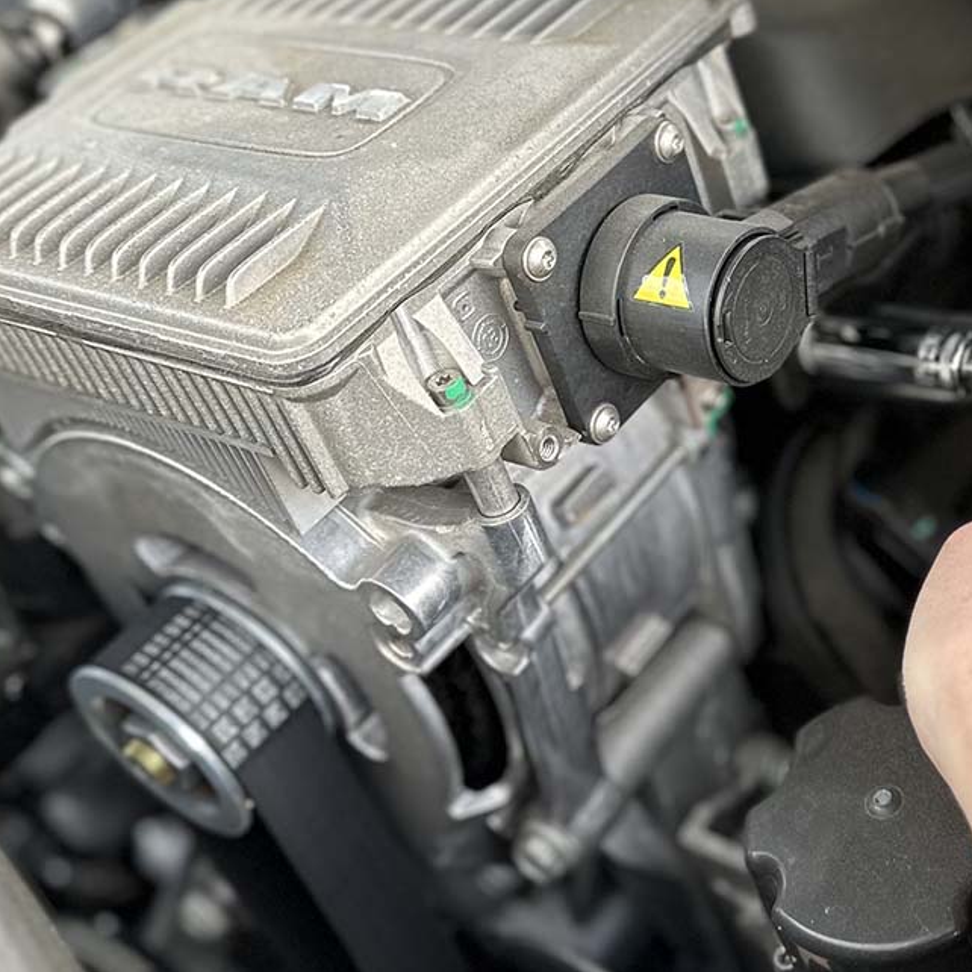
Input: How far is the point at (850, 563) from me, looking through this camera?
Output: That's 37.6in.
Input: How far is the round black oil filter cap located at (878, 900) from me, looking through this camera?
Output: That's 29.0in.
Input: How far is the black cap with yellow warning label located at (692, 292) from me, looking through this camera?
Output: That's 29.0in.
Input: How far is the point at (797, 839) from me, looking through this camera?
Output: That's 30.0in.
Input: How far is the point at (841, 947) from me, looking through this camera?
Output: That's 28.7in.
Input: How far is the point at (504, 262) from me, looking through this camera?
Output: That's 29.1in.
